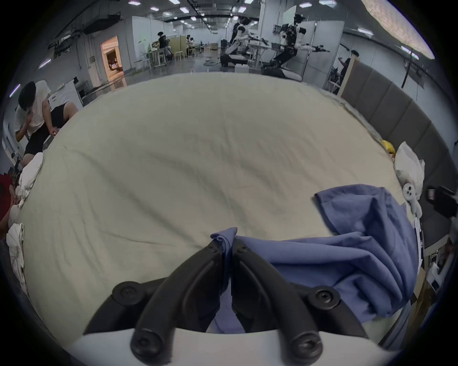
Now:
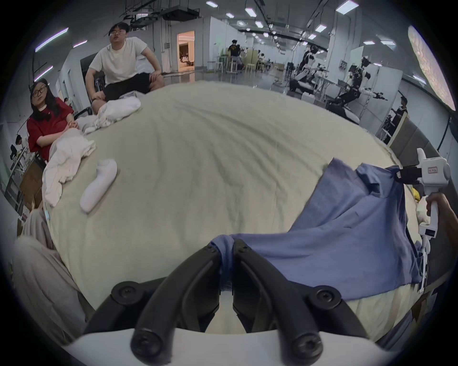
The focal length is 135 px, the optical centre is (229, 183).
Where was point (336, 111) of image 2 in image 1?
[274, 74]
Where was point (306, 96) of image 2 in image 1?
[239, 67]
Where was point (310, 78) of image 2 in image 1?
[245, 49]
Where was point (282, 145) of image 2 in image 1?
[125, 162]
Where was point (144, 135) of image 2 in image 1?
[39, 201]
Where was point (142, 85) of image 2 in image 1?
[60, 119]
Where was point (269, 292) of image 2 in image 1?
on the gripper
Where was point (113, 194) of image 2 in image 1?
out of view
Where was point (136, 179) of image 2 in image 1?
out of view
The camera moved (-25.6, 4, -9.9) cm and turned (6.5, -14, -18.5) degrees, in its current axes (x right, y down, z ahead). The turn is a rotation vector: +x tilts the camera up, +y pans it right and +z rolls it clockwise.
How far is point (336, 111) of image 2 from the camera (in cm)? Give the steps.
In image 1: (274, 74)
Lens distortion: too large to triangulate
Depth: about 159.0 cm
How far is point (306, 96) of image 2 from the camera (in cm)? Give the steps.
In image 1: (239, 67)
Lens distortion: too large to triangulate
Depth: about 231.6 cm
